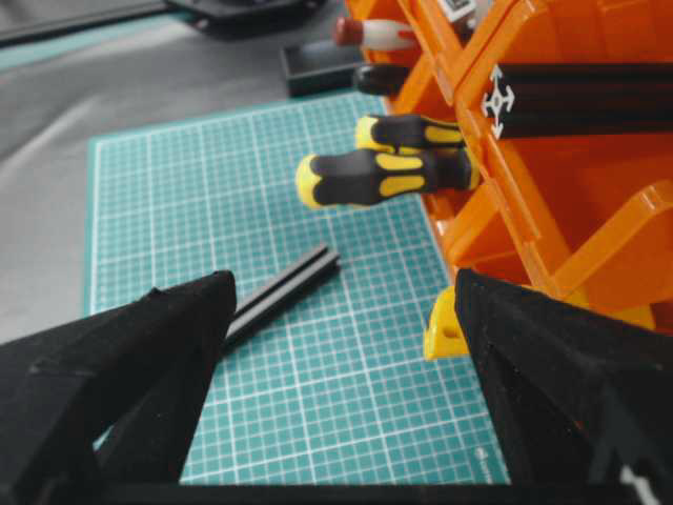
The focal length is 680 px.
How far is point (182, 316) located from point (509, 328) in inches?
2.24

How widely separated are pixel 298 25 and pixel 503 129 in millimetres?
515

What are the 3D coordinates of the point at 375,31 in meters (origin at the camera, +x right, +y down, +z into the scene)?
(0.026, -0.140, 0.412)

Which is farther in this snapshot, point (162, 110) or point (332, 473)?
point (162, 110)

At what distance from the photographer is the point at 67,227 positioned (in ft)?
1.884

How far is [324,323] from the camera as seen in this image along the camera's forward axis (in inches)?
19.59

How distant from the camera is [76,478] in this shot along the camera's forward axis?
8.1cm

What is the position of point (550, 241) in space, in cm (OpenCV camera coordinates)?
(7.2, -0.7, 22.7)

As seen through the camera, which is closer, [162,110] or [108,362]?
[108,362]

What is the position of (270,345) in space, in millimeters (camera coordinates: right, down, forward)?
(-44, 60, 491)

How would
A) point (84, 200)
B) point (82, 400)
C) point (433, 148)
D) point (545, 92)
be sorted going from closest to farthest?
point (82, 400) < point (545, 92) < point (433, 148) < point (84, 200)

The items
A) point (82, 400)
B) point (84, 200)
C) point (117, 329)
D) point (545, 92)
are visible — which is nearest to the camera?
point (82, 400)

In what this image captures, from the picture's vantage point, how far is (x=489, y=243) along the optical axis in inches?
13.14

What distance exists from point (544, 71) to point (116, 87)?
53.3 cm

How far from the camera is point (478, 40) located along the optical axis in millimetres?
262

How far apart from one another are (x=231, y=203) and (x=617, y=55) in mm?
372

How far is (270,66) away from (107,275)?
0.889 feet

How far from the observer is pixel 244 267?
20.99 inches

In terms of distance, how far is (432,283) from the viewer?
0.510 meters

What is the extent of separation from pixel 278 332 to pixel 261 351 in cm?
1.9

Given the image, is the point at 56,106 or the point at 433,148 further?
the point at 56,106

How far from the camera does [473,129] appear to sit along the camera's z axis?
0.262m

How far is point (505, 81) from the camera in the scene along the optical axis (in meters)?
0.242
